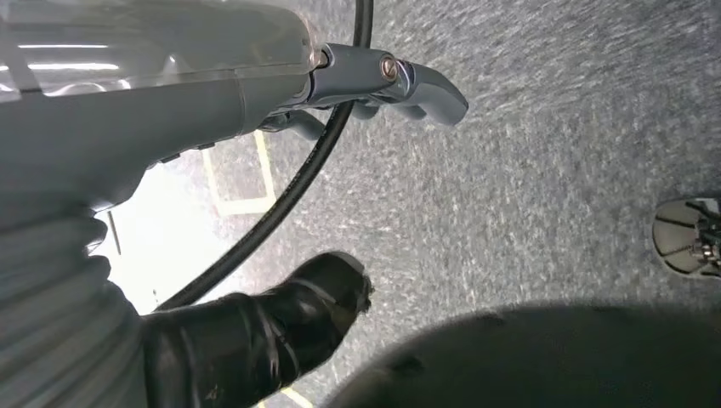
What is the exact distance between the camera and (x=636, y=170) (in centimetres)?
28.0

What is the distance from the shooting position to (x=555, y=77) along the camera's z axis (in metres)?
0.303

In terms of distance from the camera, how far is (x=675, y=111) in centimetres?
25.5

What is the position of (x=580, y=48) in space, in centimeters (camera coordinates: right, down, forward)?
(17.3, -12.0, 28.7)

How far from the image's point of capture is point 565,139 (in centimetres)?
30.9

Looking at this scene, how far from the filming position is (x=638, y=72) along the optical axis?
0.265 m

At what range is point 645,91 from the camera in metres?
0.264

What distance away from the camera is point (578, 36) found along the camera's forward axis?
0.286 meters

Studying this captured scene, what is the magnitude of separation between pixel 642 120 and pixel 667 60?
4.1cm

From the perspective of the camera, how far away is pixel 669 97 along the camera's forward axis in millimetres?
256

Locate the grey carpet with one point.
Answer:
[527, 170]

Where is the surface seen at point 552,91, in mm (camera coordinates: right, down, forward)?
(161, -93, 307)
